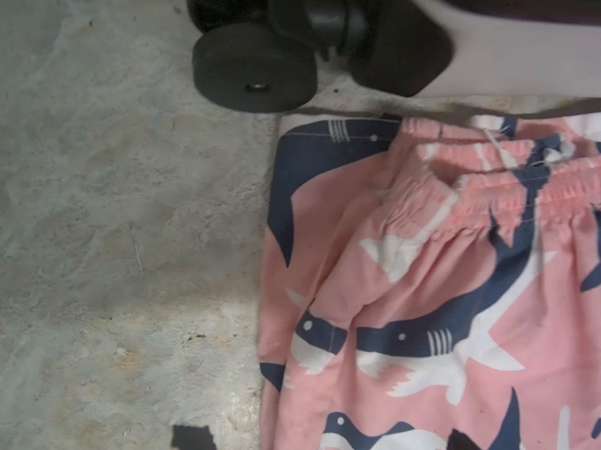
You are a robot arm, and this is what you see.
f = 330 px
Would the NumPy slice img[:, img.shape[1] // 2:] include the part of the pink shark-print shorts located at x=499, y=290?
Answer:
yes
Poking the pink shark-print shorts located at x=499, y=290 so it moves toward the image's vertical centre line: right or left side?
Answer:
right
